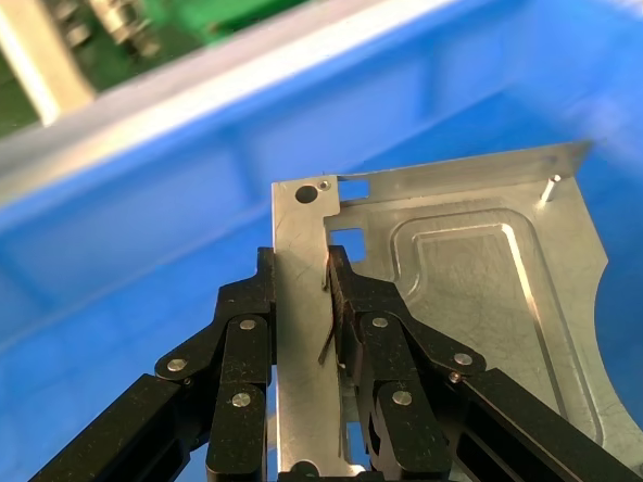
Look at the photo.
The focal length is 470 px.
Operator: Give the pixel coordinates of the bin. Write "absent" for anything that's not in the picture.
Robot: <79, 236>
